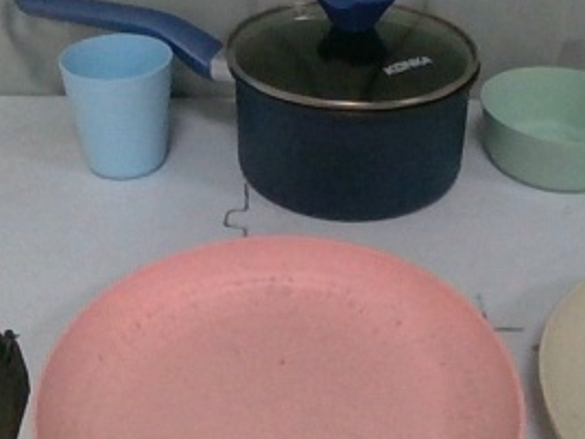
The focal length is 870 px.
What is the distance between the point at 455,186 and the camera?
0.613m

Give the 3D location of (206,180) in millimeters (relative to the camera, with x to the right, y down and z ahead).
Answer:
(-61, -28, 614)

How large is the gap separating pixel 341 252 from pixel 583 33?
0.307m

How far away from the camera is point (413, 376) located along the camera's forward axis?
460mm

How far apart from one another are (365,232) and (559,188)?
14.5cm

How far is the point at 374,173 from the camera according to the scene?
553 mm

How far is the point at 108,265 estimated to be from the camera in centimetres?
53.9

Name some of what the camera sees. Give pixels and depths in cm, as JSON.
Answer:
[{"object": "pink plate", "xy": [278, 418], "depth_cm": 44.0}]

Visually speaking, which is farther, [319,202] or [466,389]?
[319,202]

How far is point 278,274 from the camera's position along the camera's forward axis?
0.506m

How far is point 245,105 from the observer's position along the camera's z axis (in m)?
0.565

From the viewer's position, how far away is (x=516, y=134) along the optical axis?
23.44 inches

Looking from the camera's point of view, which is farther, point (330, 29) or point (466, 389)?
point (330, 29)

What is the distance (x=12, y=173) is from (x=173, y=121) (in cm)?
13.2

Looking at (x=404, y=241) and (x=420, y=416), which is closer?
(x=420, y=416)

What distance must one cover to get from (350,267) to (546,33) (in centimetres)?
28.5

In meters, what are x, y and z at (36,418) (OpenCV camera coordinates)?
(-0.114, 0.087, 0.391)

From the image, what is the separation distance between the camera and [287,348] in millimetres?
478
